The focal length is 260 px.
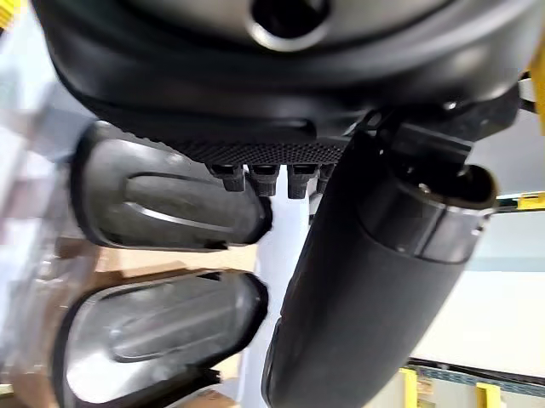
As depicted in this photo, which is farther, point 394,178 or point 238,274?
point 238,274

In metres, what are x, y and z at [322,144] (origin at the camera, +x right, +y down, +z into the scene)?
(0.010, -0.019, 0.070)

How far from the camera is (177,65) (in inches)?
1.79

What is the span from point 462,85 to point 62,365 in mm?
351

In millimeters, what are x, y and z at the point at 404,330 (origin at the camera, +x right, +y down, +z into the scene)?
(31, 30, 69)

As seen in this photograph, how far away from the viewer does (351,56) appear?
0.042m

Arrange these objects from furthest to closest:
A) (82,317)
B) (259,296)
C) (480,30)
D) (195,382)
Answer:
1. (259,296)
2. (195,382)
3. (82,317)
4. (480,30)

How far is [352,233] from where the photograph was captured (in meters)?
0.061

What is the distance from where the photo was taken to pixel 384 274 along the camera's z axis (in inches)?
2.39

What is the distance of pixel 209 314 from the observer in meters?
0.370

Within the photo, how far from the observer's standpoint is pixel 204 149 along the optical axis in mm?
80

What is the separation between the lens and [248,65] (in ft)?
0.147

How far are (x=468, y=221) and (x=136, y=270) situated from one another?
0.339 metres

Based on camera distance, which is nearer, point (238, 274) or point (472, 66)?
point (472, 66)

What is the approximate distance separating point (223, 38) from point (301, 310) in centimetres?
6.9

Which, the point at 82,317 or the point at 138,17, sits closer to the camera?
the point at 138,17

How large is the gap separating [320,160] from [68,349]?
0.308 m

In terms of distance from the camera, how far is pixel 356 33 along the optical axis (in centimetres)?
4.0

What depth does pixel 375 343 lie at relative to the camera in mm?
71

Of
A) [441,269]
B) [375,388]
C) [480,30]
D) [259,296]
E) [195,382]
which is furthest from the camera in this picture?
[259,296]

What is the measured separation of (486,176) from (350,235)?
35 millimetres

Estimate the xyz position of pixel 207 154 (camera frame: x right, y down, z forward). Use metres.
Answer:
(-0.026, -0.020, 0.084)

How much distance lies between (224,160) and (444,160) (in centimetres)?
6.5
